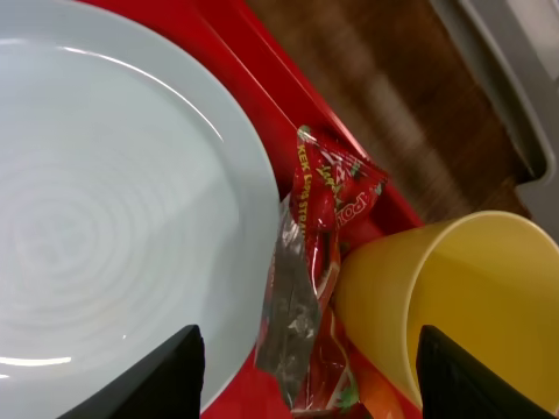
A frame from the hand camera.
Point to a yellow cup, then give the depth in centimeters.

(488,304), 15 cm

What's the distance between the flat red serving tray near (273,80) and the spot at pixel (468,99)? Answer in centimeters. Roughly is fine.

The straight-line distance between the flat red serving tray near (273,80) and the spot at pixel (468,99) is 13 cm.

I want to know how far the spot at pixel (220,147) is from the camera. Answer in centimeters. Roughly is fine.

Seen from the camera, the spot at pixel (220,147) lies at a depth of 18 cm.

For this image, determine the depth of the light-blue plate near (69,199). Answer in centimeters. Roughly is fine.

In camera coordinates, the light-blue plate near (69,199) has a depth of 17 cm.

